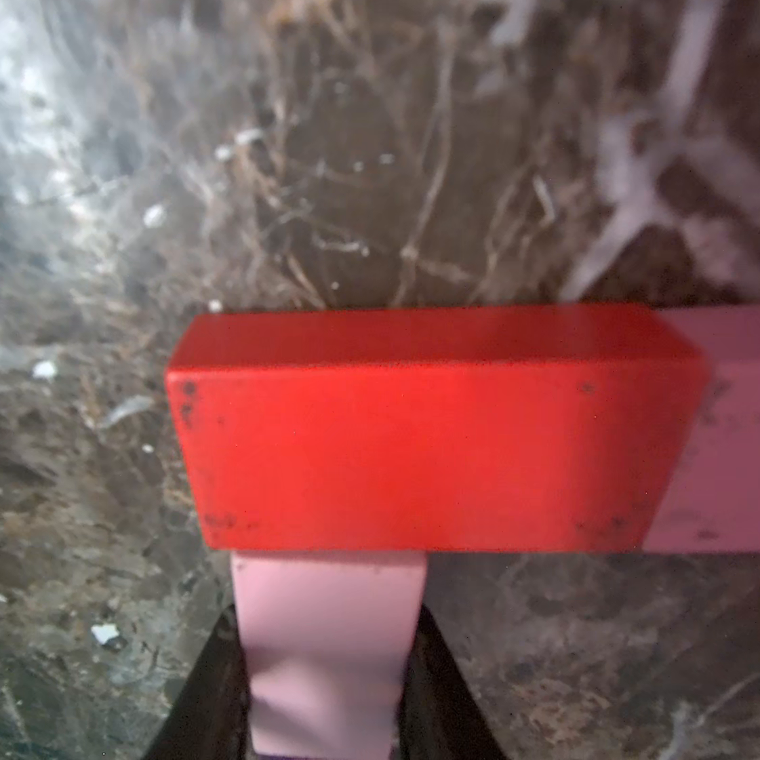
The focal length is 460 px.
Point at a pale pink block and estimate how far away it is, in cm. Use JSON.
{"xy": [329, 687], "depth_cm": 8.1}
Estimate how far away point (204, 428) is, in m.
0.056
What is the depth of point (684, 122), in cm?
5.1
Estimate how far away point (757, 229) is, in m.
0.057
